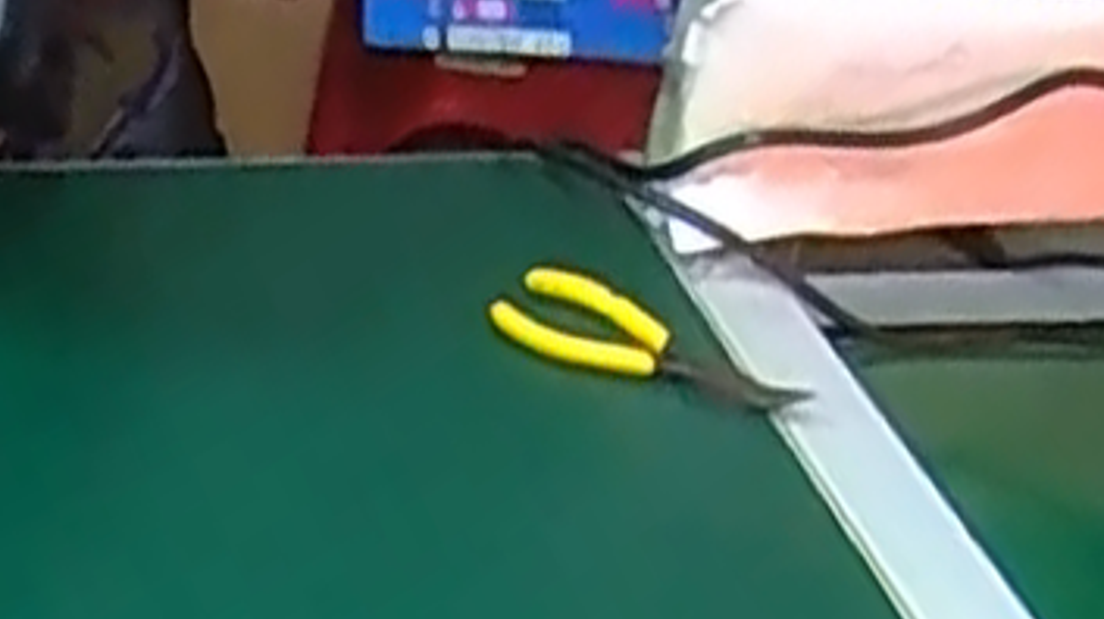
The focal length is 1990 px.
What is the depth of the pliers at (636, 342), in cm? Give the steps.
Edge pixels: (522, 275), (810, 398)
Actual span parallel to the image plane ≈ 11.5 cm
Span in pixels = √((810 − 522)² + (398 − 275)²) = 313 px
Depth = focal length × actual span / span in pixels = 1990 × 11.5 / 313 = 73.1 cm
